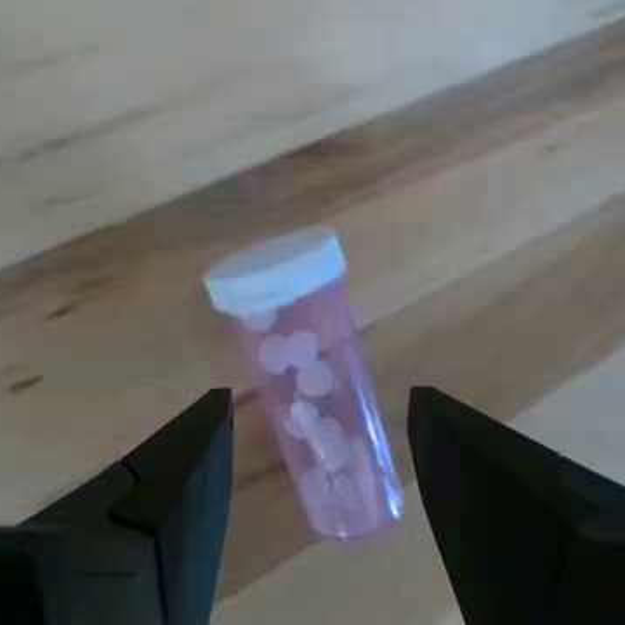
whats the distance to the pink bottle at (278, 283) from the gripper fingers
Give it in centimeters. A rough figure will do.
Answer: Estimated at 3 cm.
